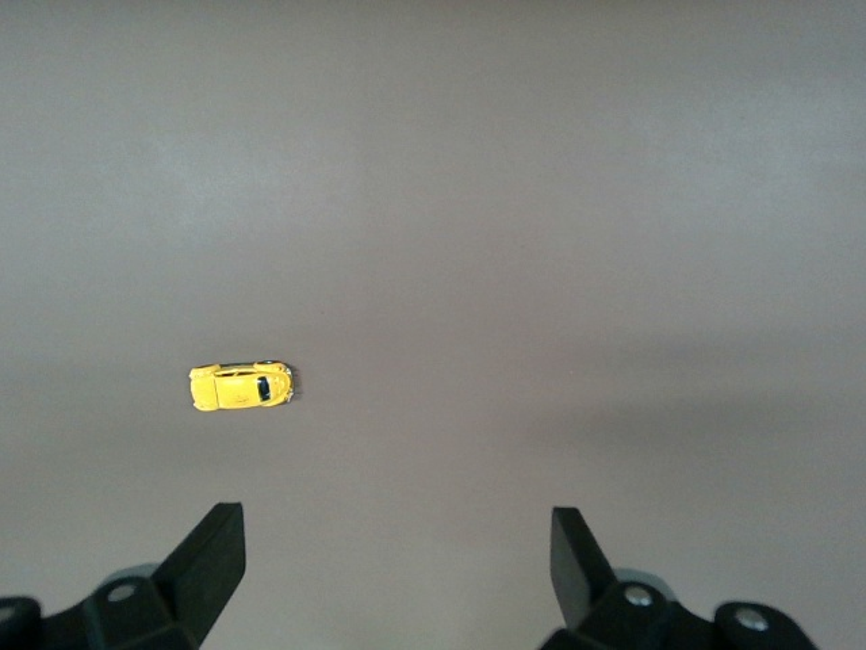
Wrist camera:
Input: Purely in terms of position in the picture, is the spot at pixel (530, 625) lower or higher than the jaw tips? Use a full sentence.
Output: In the picture, the spot at pixel (530, 625) appears lower than the jaw tips.
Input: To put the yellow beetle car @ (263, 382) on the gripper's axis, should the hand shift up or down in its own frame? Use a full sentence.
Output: In gripper coordinates, pointing straight at the yellow beetle car @ (263, 382) requires the gripper to move down.
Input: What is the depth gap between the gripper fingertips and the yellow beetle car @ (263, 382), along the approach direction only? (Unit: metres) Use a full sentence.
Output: Along the tool axis, the yellow beetle car @ (263, 382) sits beyond the tool tip by 0.363 m.
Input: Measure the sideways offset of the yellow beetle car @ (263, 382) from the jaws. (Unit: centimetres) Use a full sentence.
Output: Compared with the fingertips, the yellow beetle car @ (263, 382) sits off to the side by 16.1 cm left.
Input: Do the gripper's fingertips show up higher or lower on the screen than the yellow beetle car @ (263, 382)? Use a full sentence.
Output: The gripper's fingertips are lower in the shot.
